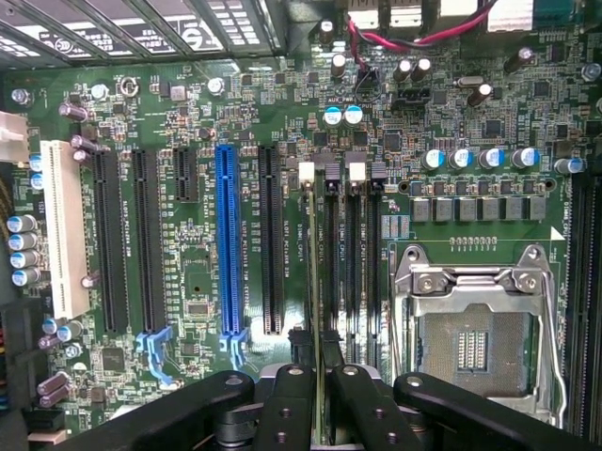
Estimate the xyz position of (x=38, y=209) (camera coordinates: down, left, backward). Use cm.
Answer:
(-1.1, 13.4, -18.8)

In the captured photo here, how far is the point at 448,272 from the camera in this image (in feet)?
0.573

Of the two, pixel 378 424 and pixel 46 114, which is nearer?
pixel 378 424

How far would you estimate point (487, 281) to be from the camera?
172 mm

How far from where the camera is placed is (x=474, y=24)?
0.146 m

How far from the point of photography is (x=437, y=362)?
179 mm

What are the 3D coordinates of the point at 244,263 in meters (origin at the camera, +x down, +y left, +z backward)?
(0.017, 0.028, -0.185)

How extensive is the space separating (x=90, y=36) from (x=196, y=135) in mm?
58

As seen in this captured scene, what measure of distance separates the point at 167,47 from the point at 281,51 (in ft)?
0.168

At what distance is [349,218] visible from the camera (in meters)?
0.177

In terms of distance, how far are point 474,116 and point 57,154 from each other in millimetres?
195

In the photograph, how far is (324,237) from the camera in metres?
0.179

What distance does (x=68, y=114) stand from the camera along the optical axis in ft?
0.569

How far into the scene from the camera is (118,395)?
0.646 ft

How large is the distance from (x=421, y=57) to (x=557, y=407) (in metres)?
0.178
